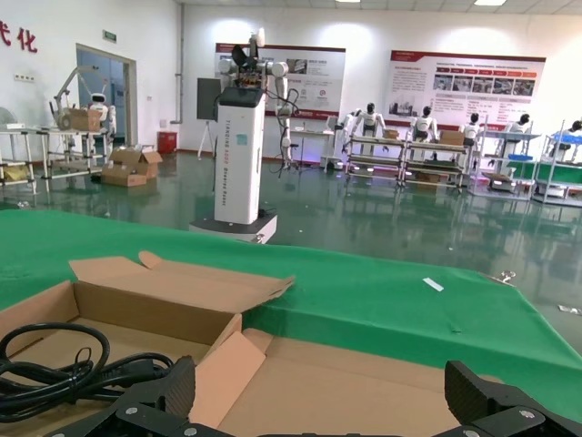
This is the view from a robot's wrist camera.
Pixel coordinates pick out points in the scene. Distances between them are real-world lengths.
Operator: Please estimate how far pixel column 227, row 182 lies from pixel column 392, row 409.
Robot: About 7.6 feet.
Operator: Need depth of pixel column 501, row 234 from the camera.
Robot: About 12.4 feet.
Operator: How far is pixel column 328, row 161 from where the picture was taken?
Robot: About 21.2 feet.
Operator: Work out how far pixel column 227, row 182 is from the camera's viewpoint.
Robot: About 8.4 feet.
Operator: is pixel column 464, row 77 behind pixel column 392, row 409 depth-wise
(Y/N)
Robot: Y.
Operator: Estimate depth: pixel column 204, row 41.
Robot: About 21.8 feet.
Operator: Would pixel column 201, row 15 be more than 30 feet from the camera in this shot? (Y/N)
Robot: N.
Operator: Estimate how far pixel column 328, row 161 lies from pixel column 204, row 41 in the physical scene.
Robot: About 10.7 feet.
